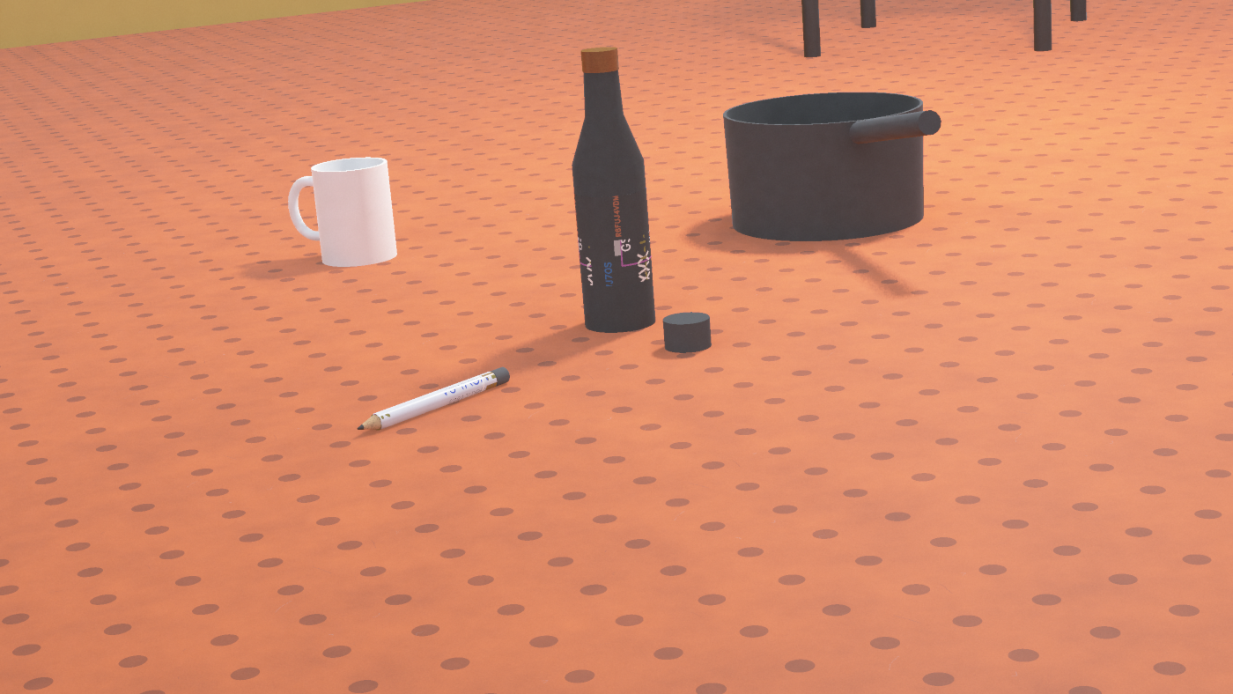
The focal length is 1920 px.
**Where along the depth axis is the bottle at (x=611, y=206), counting from the camera?**
About 156 centimeters.

**What distance is the mug at (x=349, y=211) from the camera at?**
About 190 centimeters.

**How do pixel (x=623, y=323) and the pot at (x=827, y=165) compare, which is closer to the camera?**
Pixel (x=623, y=323).

